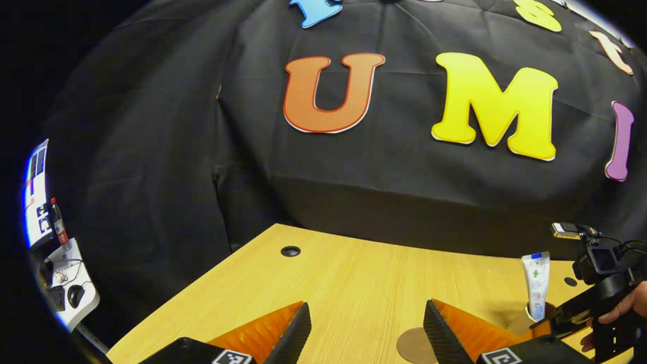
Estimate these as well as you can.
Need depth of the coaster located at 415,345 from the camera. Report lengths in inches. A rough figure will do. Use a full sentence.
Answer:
The distance from the camera to the coaster located at 415,345 is 9 inches.
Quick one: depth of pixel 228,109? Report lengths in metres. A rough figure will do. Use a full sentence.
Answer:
Pixel 228,109 has a depth from the camera of 0.68 metres.
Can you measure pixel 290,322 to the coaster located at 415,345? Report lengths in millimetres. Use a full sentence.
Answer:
The segment joining pixel 290,322 and the coaster located at 415,345 has a length of 279 millimetres.
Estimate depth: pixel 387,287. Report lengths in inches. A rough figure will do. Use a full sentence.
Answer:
Pixel 387,287 is at a depth of 16 inches.
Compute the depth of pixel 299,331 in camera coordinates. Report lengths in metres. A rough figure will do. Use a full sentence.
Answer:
Pixel 299,331 is at a depth of 0.11 metres.
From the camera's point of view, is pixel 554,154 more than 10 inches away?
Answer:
yes
